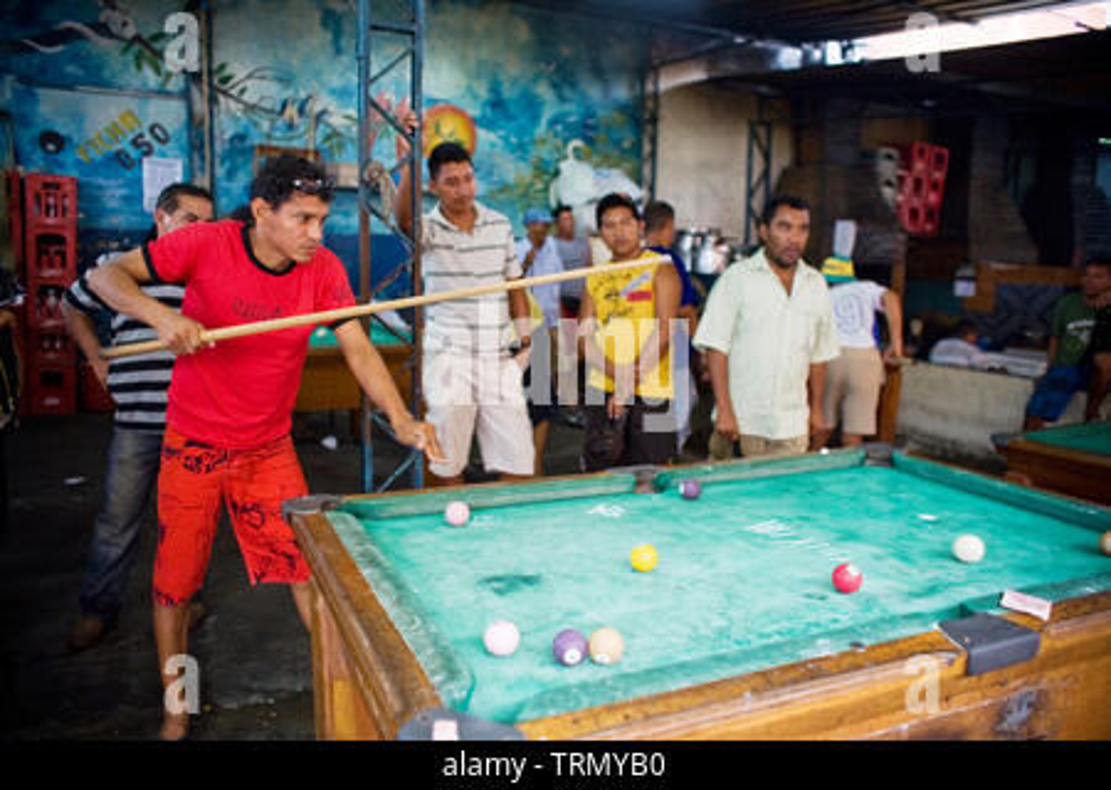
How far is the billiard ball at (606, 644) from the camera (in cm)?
138.7
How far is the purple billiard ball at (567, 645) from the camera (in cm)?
138.5
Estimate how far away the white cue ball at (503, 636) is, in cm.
140.8
